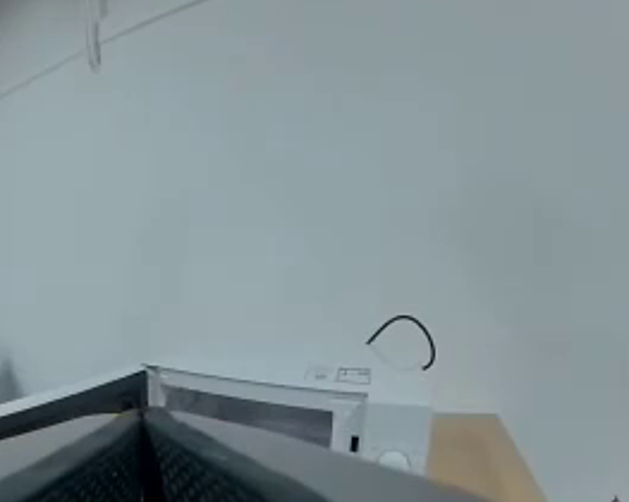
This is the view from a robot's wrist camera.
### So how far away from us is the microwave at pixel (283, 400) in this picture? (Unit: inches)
I'd estimate 19.0 in.

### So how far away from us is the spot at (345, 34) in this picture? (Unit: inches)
I'd estimate 40.0 in.

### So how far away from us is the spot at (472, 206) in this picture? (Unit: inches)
I'd estimate 38.3 in.

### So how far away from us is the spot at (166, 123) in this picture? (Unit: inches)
I'd estimate 43.0 in.

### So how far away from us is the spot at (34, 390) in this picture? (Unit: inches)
I'd estimate 45.8 in.

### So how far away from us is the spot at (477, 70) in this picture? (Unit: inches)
I'd estimate 38.1 in.

